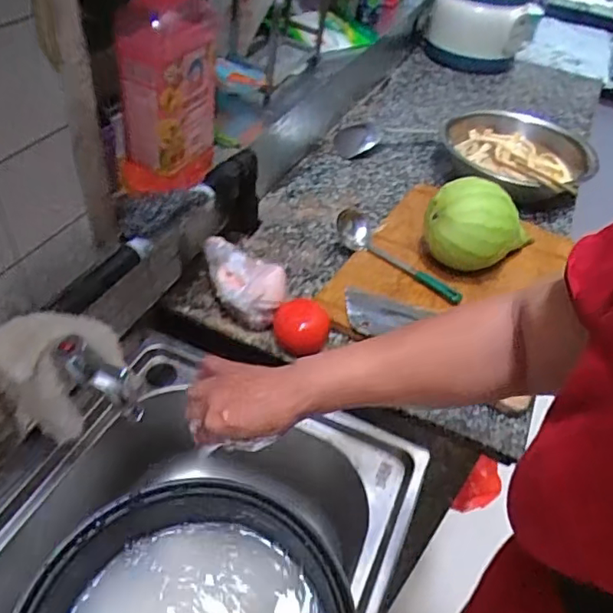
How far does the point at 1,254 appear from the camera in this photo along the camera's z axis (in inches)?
18.10

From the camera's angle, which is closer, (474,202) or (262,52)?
(474,202)

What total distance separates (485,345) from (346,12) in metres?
0.963

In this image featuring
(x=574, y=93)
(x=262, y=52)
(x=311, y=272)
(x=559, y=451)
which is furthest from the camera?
(x=574, y=93)

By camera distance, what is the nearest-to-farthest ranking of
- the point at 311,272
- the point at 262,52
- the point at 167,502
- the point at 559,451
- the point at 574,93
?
1. the point at 559,451
2. the point at 167,502
3. the point at 311,272
4. the point at 262,52
5. the point at 574,93

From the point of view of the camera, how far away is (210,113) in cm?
66.9

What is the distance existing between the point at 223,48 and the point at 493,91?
747 mm

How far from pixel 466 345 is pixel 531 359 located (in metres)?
0.050

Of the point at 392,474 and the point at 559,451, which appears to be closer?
the point at 559,451

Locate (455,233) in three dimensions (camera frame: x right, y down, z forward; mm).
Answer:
(194, -95, 713)

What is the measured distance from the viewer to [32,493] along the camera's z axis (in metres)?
0.537

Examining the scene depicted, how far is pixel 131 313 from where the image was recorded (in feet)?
2.190

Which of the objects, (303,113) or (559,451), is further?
(303,113)

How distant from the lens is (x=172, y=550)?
16.06 inches

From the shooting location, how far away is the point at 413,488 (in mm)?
576

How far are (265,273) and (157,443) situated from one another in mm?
264

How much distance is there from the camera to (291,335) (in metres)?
0.668

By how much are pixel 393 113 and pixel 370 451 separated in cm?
78.9

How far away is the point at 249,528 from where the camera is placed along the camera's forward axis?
41.8 cm

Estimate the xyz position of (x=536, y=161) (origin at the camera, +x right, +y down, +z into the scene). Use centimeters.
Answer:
(41.9, -26.5, 99.8)

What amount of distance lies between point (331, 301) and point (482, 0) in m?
0.996

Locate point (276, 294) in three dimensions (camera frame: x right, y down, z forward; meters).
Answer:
(-0.037, -0.015, 0.673)

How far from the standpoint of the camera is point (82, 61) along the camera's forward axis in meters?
0.463
